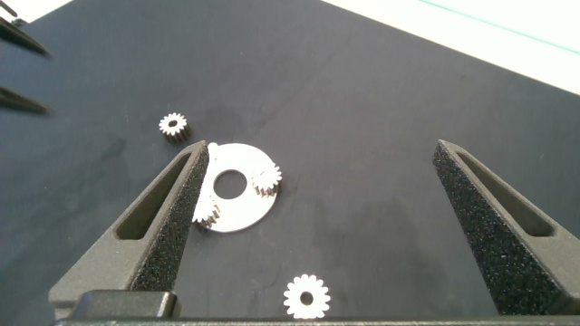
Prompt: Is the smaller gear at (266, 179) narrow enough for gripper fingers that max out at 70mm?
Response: Yep

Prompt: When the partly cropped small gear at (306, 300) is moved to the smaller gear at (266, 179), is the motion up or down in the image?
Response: Up

